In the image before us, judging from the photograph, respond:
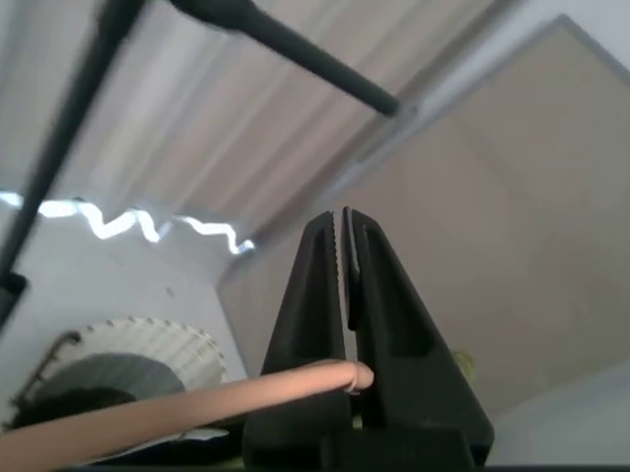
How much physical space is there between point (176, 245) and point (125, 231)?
195 mm

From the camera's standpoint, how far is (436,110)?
1257mm

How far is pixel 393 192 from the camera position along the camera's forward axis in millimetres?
1260

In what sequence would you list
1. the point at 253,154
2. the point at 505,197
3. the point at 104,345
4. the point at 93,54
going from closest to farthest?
the point at 93,54 < the point at 104,345 < the point at 505,197 < the point at 253,154

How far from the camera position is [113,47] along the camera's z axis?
0.278 meters

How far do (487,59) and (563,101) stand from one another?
0.261 m

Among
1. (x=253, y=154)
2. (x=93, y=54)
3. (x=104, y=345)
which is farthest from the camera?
(x=253, y=154)

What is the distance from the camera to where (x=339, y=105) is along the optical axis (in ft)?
4.543

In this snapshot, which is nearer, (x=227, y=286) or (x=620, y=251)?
(x=620, y=251)

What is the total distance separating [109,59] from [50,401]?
0.885 m

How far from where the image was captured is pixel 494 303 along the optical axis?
1047 mm

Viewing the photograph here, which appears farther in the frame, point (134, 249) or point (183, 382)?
point (134, 249)

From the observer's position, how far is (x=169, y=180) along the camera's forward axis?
142.4cm

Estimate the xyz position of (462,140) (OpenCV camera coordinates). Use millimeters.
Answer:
(398, -257, 1160)

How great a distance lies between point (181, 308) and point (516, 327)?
1.029 meters

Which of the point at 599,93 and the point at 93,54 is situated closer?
the point at 93,54

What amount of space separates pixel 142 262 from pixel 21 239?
1104mm

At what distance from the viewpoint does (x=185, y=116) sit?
1191 millimetres

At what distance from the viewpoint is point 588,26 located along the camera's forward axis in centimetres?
102.9

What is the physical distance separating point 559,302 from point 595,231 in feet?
0.570

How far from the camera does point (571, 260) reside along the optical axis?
96.7cm

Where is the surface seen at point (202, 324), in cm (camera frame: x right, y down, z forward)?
(-39.1, 30.9, 147.0)

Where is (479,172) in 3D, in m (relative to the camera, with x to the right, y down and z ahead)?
(0.428, -0.165, 1.119)
